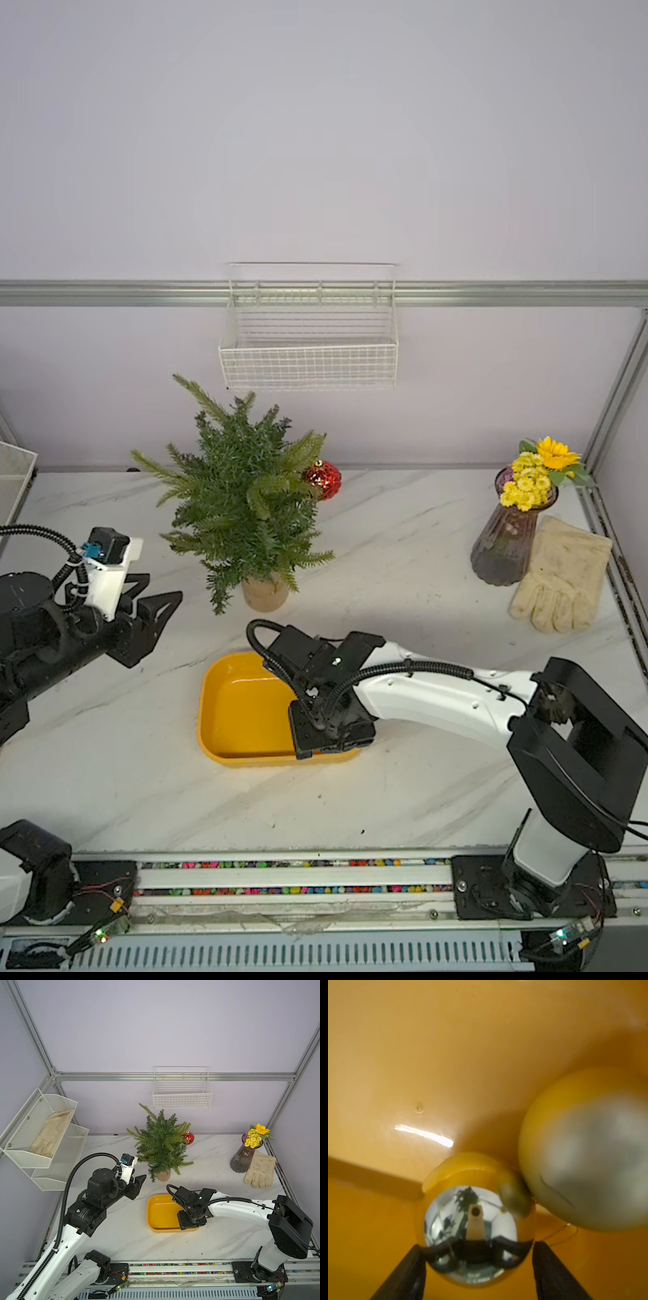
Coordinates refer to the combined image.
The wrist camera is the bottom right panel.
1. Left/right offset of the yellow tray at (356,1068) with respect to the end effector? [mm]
Left by 71 mm.
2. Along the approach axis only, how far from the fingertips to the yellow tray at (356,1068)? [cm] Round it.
5 cm.
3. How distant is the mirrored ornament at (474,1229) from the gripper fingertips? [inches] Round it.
1 in.
